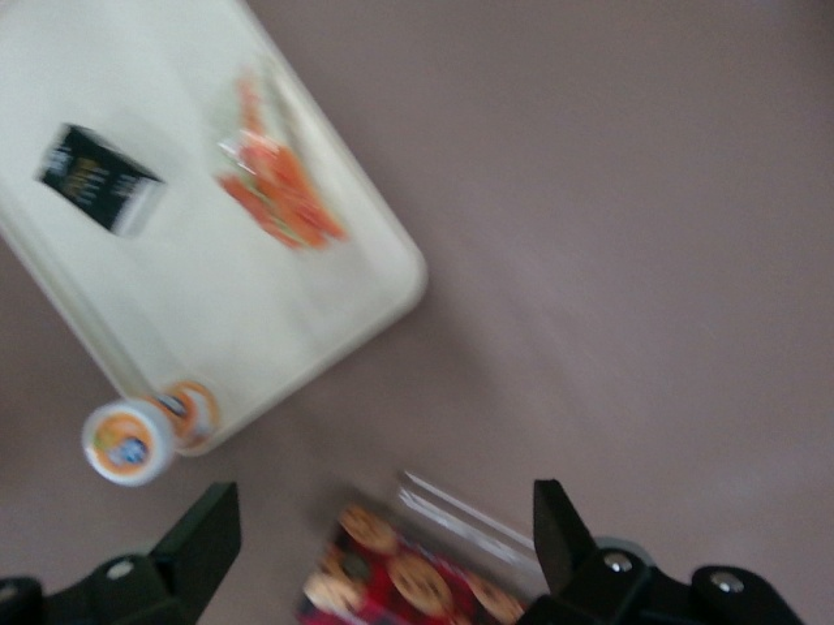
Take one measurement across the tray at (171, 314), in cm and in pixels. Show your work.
Physical size ≈ 27.2 cm
Edges: (34, 276), (302, 89)
Apparent size = √((302 − 34)² + (276 − 89)²) = 327 px
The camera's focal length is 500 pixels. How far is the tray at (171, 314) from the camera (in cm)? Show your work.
Depth = focal length × physical size ÷ apparent size = 500 × 27.2 ÷ 327 = 41.6 cm
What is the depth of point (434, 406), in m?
0.40
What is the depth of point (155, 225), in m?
0.40
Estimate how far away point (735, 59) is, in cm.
36.1
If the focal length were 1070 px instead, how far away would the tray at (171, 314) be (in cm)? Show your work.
Depth = focal length × physical size ÷ apparent size = 1070 × 27.2 ÷ 327 = 89.0 cm
